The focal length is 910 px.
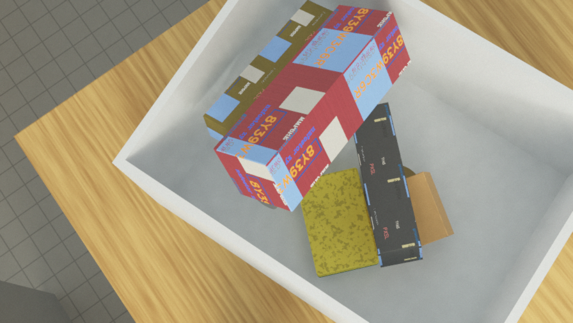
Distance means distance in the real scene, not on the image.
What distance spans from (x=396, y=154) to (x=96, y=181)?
373 millimetres

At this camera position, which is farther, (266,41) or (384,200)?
(266,41)

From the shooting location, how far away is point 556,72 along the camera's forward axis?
1.096 meters

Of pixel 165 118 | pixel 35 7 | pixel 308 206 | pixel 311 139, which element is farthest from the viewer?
pixel 35 7

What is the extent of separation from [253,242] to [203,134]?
0.140m

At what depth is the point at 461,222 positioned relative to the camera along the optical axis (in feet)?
3.479

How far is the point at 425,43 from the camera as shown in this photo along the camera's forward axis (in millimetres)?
960

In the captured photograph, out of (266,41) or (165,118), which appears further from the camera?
(266,41)

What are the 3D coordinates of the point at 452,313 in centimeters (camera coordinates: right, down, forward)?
(19.0, 17.3, 103.8)

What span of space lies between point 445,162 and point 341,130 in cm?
25.4

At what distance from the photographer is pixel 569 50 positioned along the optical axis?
110.1 centimetres

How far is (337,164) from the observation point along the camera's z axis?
1085 millimetres

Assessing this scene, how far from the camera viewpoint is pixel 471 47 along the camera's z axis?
0.893 meters

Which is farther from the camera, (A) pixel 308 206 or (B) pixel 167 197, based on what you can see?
(A) pixel 308 206

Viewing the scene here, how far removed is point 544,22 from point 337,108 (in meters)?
0.390

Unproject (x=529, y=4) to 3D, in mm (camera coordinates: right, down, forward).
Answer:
(299, -194, 1117)

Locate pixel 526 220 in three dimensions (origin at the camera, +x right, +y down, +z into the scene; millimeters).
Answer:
(280, 68, 1056)

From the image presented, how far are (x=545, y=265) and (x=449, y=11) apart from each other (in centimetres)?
40.7

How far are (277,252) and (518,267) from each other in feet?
0.908

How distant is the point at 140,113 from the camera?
1119 mm

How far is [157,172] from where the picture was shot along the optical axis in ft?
3.250

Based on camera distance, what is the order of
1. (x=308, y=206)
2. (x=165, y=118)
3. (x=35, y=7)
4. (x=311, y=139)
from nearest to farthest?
(x=311, y=139)
(x=165, y=118)
(x=308, y=206)
(x=35, y=7)

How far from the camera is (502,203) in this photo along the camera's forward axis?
3.485ft
